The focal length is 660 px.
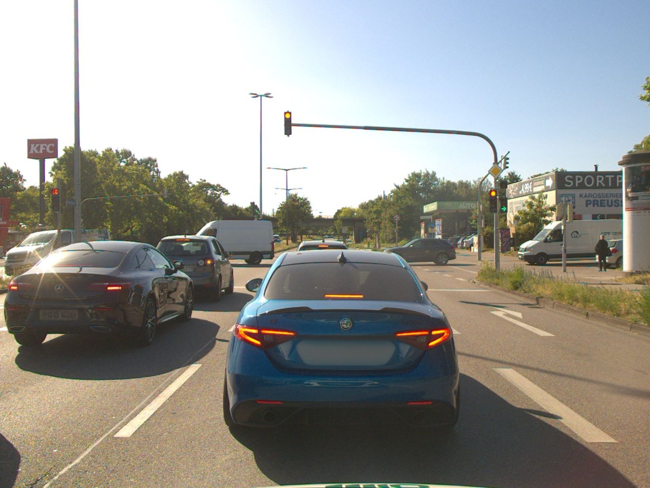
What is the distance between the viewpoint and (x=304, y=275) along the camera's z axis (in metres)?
5.04

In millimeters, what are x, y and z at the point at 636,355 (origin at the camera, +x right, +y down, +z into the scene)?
(4358, 1487, 9061)

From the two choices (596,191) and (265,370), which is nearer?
(265,370)

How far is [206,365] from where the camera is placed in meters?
7.96

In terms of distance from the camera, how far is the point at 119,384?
23.1 feet

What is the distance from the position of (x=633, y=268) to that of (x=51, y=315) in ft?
65.2

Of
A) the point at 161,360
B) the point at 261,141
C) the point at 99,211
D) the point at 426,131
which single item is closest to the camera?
the point at 161,360

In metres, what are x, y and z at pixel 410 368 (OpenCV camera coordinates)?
(0.60, 0.83, 4.59)

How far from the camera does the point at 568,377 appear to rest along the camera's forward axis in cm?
753

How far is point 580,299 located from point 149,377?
11128 millimetres

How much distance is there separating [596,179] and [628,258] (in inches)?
1367

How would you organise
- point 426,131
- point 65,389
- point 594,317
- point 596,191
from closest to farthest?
1. point 65,389
2. point 594,317
3. point 426,131
4. point 596,191

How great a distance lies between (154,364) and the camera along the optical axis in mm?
8090

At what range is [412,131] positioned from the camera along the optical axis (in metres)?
24.6

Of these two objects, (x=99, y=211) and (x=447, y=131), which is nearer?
(x=447, y=131)

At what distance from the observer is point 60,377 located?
743cm

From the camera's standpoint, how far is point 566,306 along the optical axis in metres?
15.1

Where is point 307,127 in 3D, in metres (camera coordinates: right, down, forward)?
(-0.66, -4.19, 24.67)

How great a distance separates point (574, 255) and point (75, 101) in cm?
2812

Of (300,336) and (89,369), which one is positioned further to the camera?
(89,369)

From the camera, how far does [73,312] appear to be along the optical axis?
855 centimetres

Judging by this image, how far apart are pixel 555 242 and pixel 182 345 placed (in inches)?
1292

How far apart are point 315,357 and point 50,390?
3.68 metres
